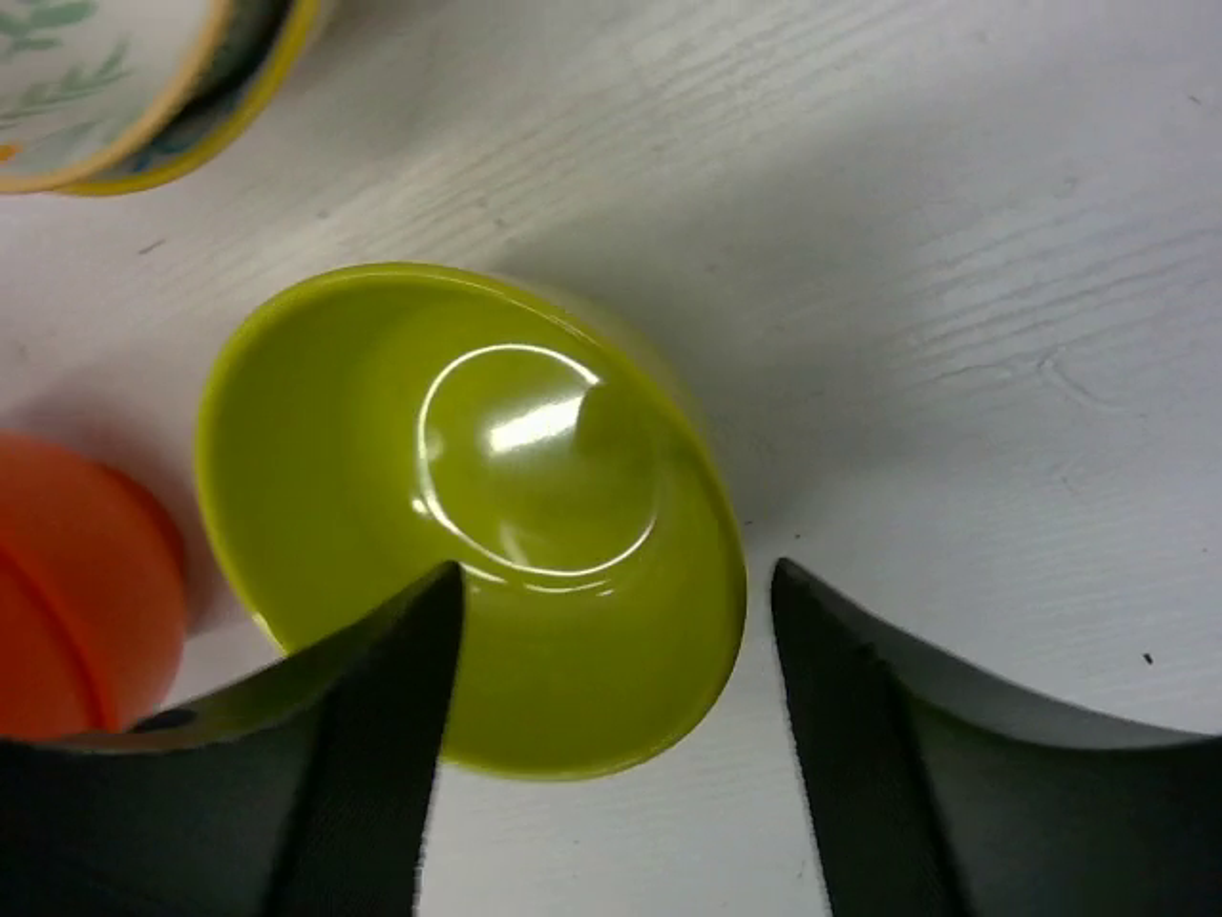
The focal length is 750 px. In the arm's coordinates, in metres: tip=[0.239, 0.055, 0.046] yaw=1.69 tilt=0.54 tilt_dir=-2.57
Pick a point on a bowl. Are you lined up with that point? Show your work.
Bowl: at (405, 419)
Going straight down, the gripper lands at: (652, 498)
Error right in the image ≈ -0.059 m
Error up in the image ≈ 0.016 m
Image right, in the arm's axes = (cos(yaw), sin(yaw)) = (cos(1.69), sin(1.69)) = (-0.119, 0.993)
Image up, in the arm's axes = (-sin(yaw), cos(yaw)) = (-0.993, -0.119)
Move = error right · image right + error up · image up = -0.059 · (-0.119, 0.993) + 0.016 · (-0.993, -0.119) = (-0.009, -0.060) m
Goal = tip + move = (0.239, 0.055) + (-0.009, -0.060) = (0.230, -0.005) m
Distance to move = √((-0.009)² + (-0.060)²) = 0.061 m
Lined up (within 0.02 m)? 0.061 ≥ 0.02, so no
